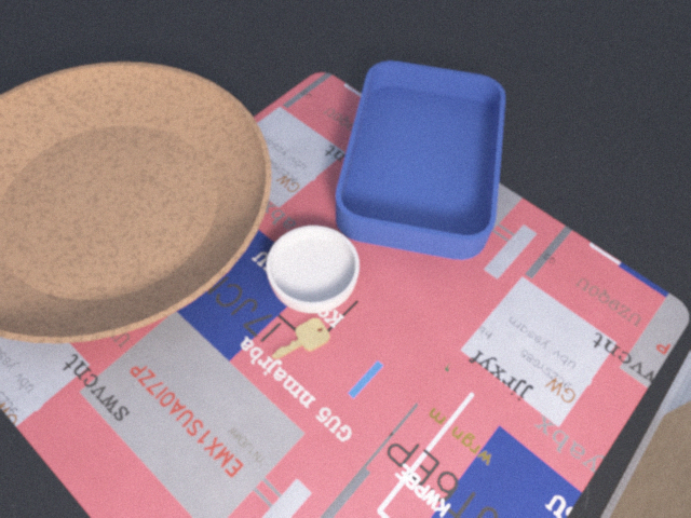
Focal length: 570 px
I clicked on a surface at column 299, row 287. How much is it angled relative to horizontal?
0 deg
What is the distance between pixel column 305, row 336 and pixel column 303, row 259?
7 centimeters
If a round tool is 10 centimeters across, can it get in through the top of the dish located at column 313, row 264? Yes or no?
No
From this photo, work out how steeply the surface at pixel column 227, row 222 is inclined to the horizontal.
28 deg
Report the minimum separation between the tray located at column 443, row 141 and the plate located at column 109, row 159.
5 centimeters
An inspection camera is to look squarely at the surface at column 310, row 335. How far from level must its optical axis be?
90 deg
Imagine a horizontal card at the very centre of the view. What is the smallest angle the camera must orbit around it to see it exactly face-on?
31 deg
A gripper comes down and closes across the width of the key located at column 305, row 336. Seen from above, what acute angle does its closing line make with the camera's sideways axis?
55 deg
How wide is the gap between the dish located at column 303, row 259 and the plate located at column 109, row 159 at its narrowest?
2 centimeters
